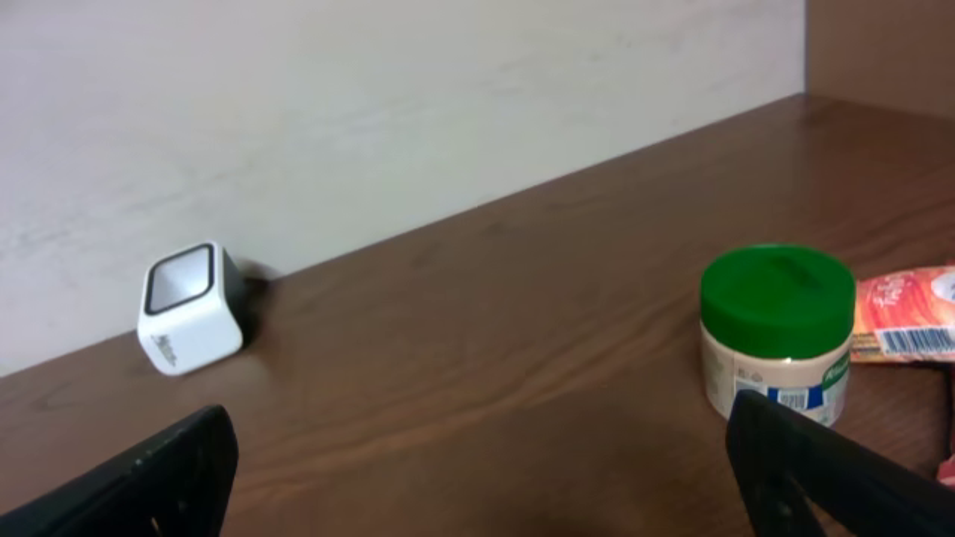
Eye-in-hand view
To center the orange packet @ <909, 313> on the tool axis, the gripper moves 227 mm right and 55 mm down.
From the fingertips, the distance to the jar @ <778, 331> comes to 183 mm.
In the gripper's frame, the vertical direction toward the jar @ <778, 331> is down.
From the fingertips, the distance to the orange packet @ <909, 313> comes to 277 mm.
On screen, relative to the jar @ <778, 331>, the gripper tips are lower.
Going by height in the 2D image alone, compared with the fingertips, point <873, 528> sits lower.
